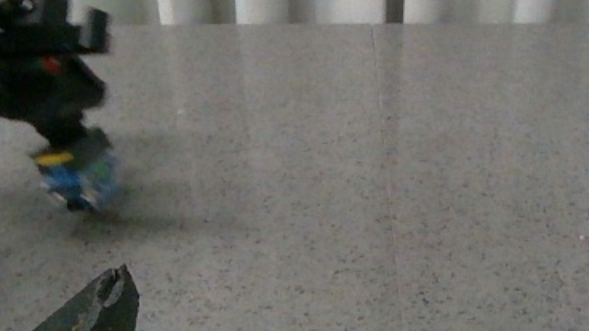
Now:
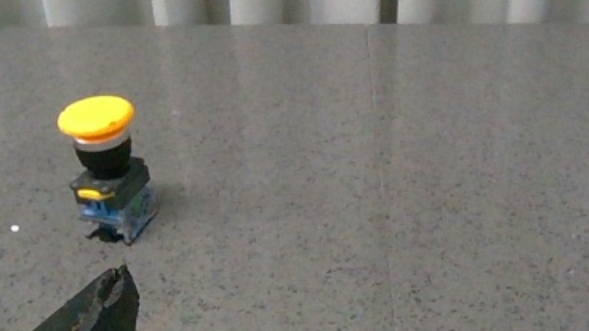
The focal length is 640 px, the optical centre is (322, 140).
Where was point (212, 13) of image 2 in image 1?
[217, 12]
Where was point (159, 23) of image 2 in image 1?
[164, 22]
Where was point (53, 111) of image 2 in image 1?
hidden
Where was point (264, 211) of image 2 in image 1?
[271, 211]
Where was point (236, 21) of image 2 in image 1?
[241, 20]
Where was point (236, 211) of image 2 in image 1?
[242, 211]
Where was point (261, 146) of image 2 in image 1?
[267, 145]
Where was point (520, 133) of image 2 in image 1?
[528, 134]
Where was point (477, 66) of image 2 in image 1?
[484, 66]
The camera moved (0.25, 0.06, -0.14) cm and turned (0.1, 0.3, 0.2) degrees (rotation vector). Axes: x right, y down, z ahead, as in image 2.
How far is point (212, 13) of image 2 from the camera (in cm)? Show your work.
In image 1: (217, 12)
Lens distortion: small
Corrected for the turn = (217, 12) rotated by (-0.1, -0.3, -0.2) degrees = (213, 13)
Parallax in x = 213 − 212 = 1 px, too small to triangulate
Depth by eye ≈ 70.8 cm
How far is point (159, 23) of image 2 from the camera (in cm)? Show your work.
In image 1: (164, 22)
Lens distortion: small
Corrected for the turn = (164, 22) rotated by (-0.1, -0.3, -0.2) degrees = (160, 24)
Parallax in x = 160 − 159 = 1 px, too small to triangulate
Depth by eye ≈ 68.6 cm
